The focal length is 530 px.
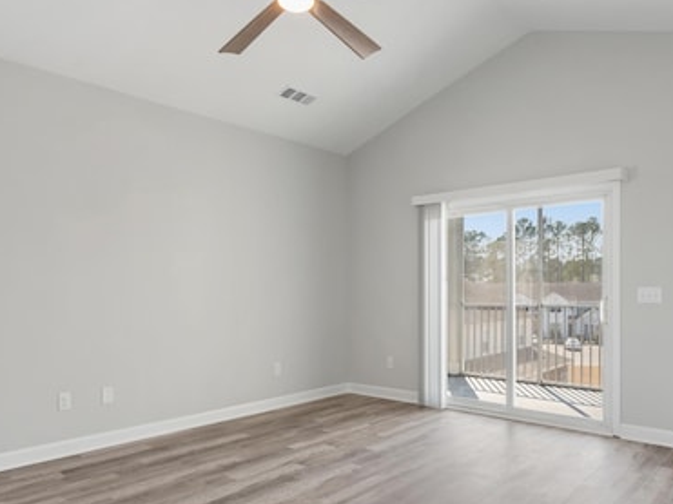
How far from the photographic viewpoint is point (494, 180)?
5.27 metres

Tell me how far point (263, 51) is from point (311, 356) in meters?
3.20

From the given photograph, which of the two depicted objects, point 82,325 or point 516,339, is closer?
point 82,325

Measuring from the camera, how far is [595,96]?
4.64m

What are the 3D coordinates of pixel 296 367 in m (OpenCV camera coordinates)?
(-0.44, 1.28, 5.83)

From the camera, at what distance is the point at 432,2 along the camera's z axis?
439 cm

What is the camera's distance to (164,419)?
15.2 feet

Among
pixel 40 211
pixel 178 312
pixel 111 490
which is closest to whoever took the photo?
pixel 111 490

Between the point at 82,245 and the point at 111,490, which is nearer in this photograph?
the point at 111,490

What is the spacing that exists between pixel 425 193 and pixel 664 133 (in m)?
2.29

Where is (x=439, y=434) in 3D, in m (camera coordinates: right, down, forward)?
(0.90, 1.58, 4.51)

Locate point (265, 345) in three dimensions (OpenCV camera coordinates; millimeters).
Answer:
(-735, 984, 5544)

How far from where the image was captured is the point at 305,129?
5.78 metres

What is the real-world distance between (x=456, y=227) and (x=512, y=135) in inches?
43.9

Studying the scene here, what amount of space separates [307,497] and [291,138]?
387 cm

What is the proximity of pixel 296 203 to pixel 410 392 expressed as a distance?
2437mm

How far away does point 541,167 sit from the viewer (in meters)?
4.94

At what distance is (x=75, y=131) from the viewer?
4250mm

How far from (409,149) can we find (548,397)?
2986 mm

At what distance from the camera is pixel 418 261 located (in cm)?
584

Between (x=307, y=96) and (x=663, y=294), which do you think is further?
(x=307, y=96)

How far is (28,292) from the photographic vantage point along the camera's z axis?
155 inches

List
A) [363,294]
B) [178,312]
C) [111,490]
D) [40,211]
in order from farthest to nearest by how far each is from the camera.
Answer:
[363,294]
[178,312]
[40,211]
[111,490]
